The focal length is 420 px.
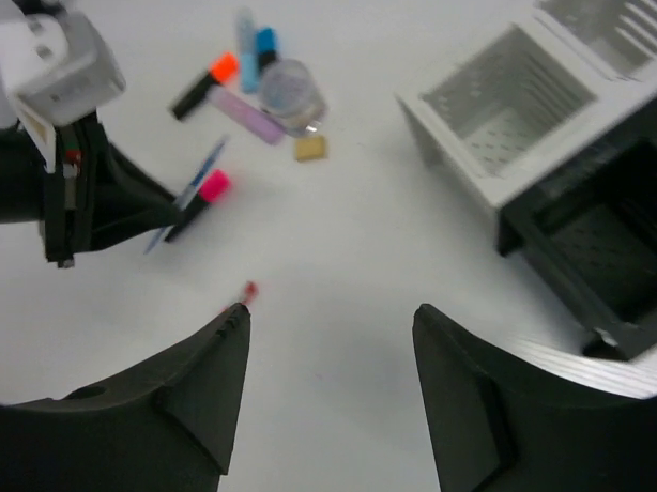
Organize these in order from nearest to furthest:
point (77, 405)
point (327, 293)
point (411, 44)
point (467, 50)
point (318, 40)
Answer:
point (77, 405)
point (467, 50)
point (327, 293)
point (411, 44)
point (318, 40)

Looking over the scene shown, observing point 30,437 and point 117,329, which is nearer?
point 30,437

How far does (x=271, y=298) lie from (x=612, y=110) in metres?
0.325

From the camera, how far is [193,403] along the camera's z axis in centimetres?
9.2

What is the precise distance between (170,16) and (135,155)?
0.686ft

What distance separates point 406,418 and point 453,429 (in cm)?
28.1

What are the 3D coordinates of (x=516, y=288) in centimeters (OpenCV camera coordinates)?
(15.9, 3.6, 35.2)

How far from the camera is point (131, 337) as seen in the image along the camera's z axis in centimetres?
49.0

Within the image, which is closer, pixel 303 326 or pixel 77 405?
pixel 77 405

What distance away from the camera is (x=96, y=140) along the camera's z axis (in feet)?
0.811

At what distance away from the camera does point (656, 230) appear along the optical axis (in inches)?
11.01

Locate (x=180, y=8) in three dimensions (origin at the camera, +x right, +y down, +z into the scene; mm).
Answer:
(-206, -332, 587)

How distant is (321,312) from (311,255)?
0.059 m

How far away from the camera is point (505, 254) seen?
357mm

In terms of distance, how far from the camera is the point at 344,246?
0.418 metres

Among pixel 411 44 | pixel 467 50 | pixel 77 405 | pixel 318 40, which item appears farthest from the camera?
pixel 318 40

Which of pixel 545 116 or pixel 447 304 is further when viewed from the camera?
pixel 447 304

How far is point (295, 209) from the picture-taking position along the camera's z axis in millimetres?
447

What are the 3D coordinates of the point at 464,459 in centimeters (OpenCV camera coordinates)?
(3.1, 4.9, 9.4)

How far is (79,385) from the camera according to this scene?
50.2cm

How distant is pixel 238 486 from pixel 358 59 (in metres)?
0.456

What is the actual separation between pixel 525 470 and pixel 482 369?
2.4 cm

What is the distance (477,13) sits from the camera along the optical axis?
0.419 meters
